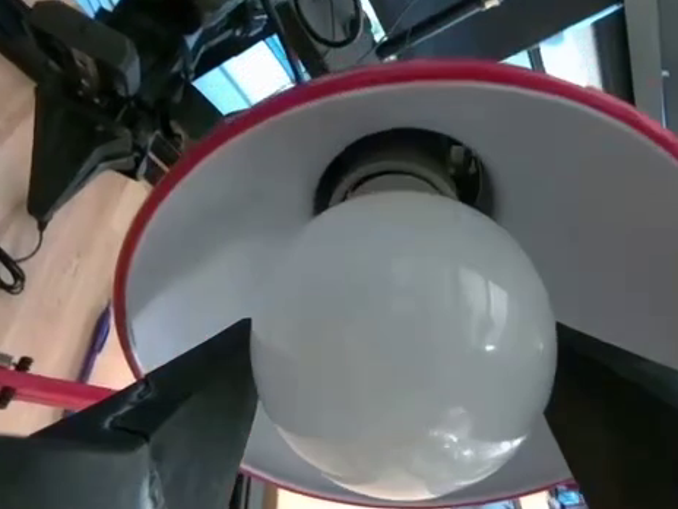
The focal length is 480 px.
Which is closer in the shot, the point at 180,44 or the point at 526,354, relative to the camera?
the point at 526,354

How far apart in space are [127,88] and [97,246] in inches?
13.36

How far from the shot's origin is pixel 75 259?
0.525 m

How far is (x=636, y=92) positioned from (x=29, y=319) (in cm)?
433.6

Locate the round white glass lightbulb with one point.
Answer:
(404, 328)

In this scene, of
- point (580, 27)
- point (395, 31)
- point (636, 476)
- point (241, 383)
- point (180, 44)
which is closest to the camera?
point (636, 476)

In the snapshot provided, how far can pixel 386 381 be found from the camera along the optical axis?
76mm

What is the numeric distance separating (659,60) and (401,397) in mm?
4406

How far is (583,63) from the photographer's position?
140.61 inches

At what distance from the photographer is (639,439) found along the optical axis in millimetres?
68

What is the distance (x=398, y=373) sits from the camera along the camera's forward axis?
0.248 ft

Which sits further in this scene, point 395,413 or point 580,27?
point 580,27

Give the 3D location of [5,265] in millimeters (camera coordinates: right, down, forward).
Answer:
(-313, 10, 450)

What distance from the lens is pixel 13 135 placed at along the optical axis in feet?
1.696

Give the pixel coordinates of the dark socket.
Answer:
(396, 166)

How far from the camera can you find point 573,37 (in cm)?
345.0

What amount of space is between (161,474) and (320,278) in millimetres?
37

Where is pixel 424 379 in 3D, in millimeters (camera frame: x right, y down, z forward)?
(14, 20, 75)

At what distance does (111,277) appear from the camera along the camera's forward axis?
55.8 centimetres
